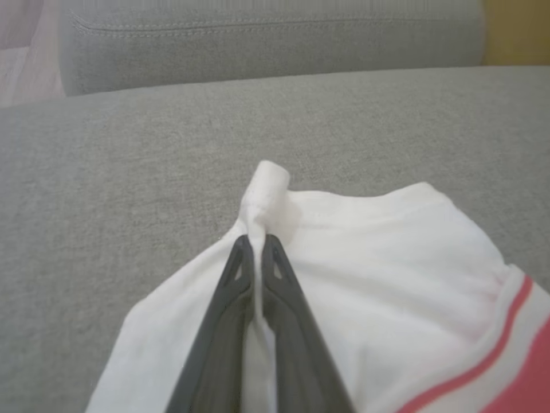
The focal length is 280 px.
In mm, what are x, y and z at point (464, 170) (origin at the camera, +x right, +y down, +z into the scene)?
(94, -18, 144)

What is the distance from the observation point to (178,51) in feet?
0.906

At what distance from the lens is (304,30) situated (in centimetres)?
30.5

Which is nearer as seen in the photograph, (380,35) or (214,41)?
(214,41)

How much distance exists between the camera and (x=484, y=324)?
91 mm

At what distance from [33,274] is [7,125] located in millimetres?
102

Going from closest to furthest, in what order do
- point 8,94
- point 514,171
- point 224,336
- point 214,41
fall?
point 224,336, point 514,171, point 214,41, point 8,94

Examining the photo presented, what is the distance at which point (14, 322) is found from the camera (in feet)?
0.272

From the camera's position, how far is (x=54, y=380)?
0.076m

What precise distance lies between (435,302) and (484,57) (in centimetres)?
50.4

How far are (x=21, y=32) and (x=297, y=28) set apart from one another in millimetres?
968

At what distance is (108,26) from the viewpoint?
259 mm

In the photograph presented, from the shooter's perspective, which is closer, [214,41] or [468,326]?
[468,326]

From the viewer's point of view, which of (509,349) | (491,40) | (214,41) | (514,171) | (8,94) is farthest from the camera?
(8,94)

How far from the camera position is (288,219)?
11.4cm

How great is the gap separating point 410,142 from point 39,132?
0.643 ft

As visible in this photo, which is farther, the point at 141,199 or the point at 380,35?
the point at 380,35

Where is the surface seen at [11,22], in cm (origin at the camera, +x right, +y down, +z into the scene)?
(-81.5, -57.3, 79.0)

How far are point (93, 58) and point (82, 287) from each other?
0.890 feet

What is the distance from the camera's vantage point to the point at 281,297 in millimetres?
74

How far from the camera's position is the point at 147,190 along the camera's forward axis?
0.119m

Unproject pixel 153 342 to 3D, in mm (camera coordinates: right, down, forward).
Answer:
(-37, 41, 81)

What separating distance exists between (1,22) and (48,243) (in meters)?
1.180
